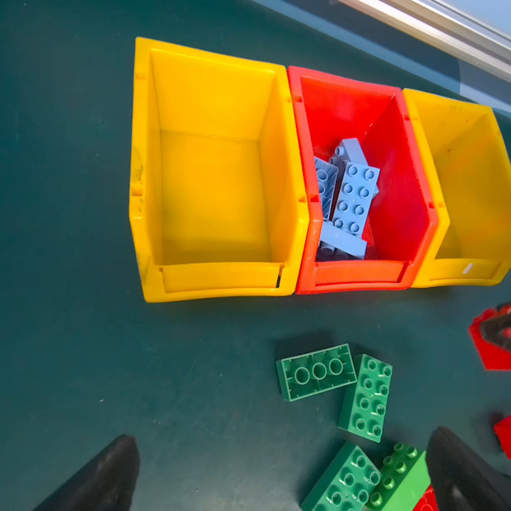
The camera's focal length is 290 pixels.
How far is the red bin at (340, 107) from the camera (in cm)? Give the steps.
Physical span ≈ 18.3 cm
Opposite edges: (360, 81), (368, 289)
Span in pixels = √((368 − 360)² + (289 − 81)²) = 208 px
Depth = focal length × physical span ÷ span in pixels = 290 × 18.3 ÷ 208 = 25.5 cm
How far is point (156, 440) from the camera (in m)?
0.22
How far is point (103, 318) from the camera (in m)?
0.23
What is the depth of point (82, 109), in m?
0.27
